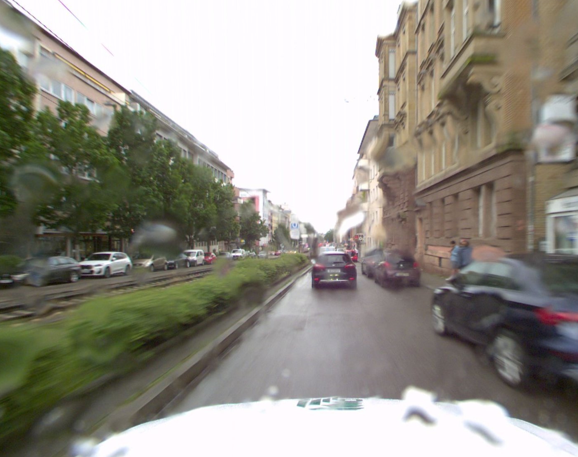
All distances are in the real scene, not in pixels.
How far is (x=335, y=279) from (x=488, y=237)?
5884 millimetres

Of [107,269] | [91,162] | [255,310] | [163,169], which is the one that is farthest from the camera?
[163,169]

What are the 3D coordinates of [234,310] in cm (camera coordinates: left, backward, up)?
(115, -895, -180)

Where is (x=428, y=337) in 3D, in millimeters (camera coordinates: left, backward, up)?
(-2424, -6646, -1851)

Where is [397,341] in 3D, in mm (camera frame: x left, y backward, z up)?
(-1868, -6580, -1886)

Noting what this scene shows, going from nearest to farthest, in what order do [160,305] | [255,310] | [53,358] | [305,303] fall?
1. [53,358]
2. [160,305]
3. [255,310]
4. [305,303]

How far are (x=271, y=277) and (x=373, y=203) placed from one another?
120 feet

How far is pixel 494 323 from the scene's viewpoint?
14.9 ft

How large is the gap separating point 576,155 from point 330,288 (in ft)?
29.4

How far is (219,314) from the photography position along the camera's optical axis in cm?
789

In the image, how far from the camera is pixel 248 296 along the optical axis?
11.1m

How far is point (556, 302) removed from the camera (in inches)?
141

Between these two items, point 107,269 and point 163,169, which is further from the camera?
point 163,169

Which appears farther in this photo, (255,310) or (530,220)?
(530,220)

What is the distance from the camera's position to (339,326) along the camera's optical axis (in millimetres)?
7852

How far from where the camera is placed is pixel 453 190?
17.7m

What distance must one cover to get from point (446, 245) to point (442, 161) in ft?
14.6

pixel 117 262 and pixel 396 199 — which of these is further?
pixel 396 199

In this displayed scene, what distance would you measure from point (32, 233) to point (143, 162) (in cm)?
964

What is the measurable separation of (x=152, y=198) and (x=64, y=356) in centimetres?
3428

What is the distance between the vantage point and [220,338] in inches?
253

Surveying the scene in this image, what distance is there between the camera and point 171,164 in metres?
43.1

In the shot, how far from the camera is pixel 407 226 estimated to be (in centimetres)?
2836
